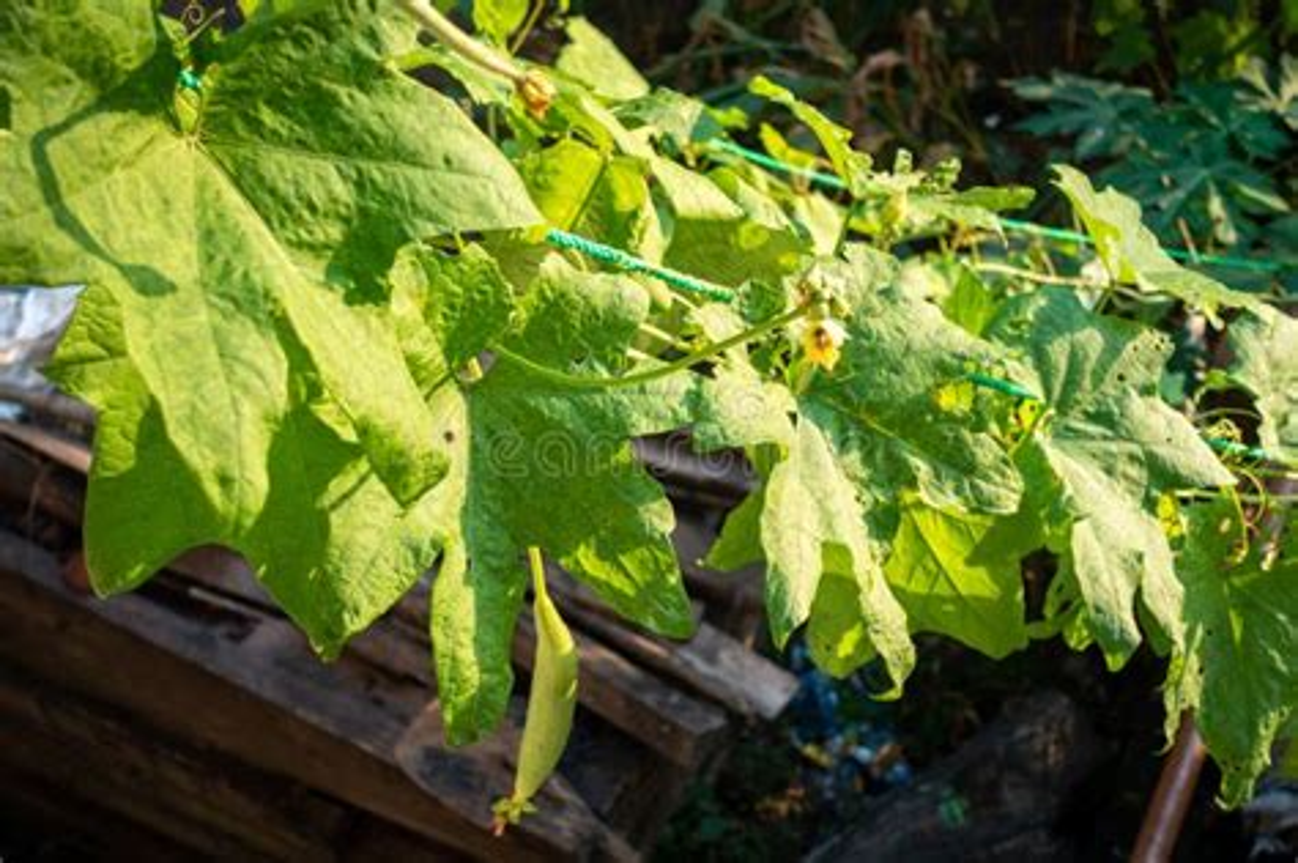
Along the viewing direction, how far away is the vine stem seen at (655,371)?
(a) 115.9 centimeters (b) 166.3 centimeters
a
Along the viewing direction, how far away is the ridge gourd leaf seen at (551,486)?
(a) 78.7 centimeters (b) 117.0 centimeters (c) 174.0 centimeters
b
